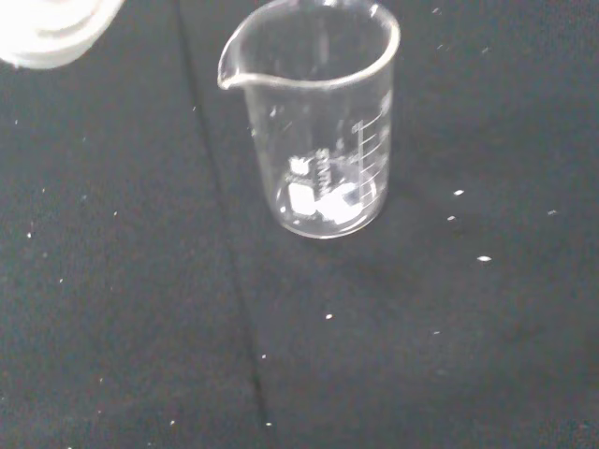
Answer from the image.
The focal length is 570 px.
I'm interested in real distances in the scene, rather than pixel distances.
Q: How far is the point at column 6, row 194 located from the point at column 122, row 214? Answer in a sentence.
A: The segment joining the point at column 6, row 194 and the point at column 122, row 214 has a length of 0.069 m.
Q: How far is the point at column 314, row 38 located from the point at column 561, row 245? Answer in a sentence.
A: The segment joining the point at column 314, row 38 and the point at column 561, row 245 has a length of 0.156 m.
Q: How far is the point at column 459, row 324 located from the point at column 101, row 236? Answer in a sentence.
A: The segment joining the point at column 459, row 324 and the point at column 101, row 236 has a length of 0.182 m.
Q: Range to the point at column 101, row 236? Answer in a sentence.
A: Relative to the camera, the point at column 101, row 236 sits at a depth of 0.295 m.
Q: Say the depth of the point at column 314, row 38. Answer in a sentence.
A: The camera sees the point at column 314, row 38 at a depth of 0.272 m.
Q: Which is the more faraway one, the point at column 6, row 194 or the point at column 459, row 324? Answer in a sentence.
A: Of the two, the point at column 6, row 194 and the point at column 459, row 324, the farther is the point at column 6, row 194.
